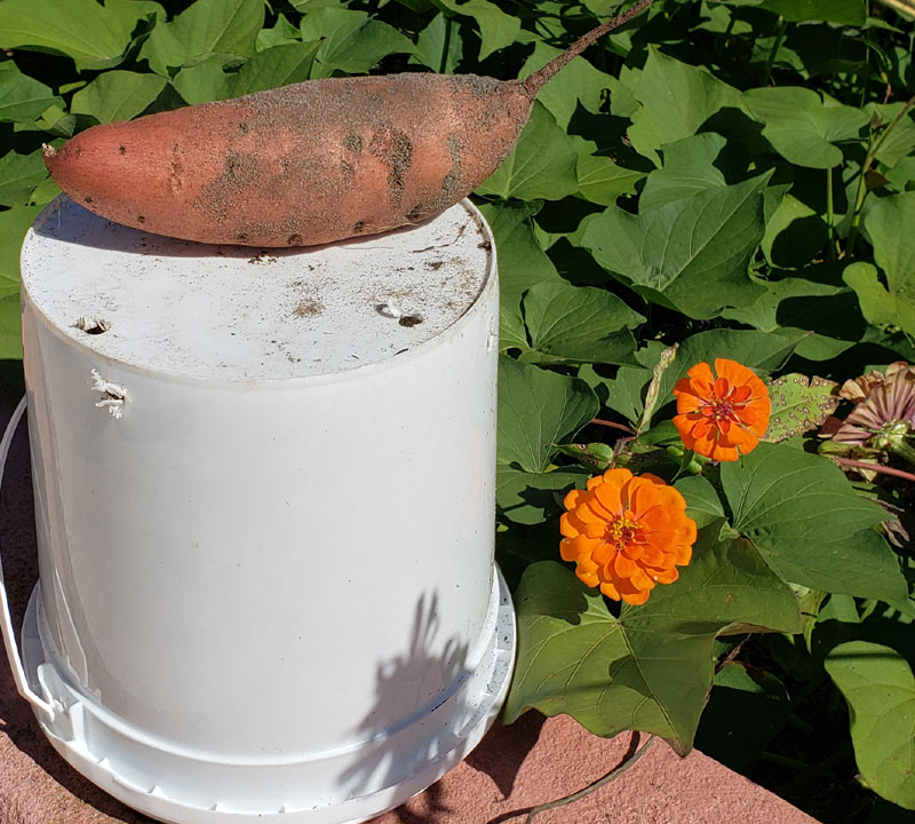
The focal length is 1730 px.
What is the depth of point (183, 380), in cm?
67.7
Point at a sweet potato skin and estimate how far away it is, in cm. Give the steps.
Position in the image: (299, 159)
Opposite edges: (62, 187), (518, 132)
Span in the image = sqrt((518 - 62)^2 + (187 - 132)^2) = 459 px
Real span: about 19.7 cm
Distance from the camera = focal length * real span / span in the image = 1730 * 19.7 / 459 = 74.3 cm
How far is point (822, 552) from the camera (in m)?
0.918
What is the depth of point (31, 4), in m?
1.141
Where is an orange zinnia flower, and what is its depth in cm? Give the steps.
Position in the image: (627, 533)
Opposite edges: (564, 514), (691, 555)
Span in the image = sqrt((691 - 564)^2 + (555 - 514)^2) = 133 px
Real span: about 6.4 cm
Distance from the camera = focal length * real span / span in the image = 1730 * 6.4 / 133 = 83.2 cm
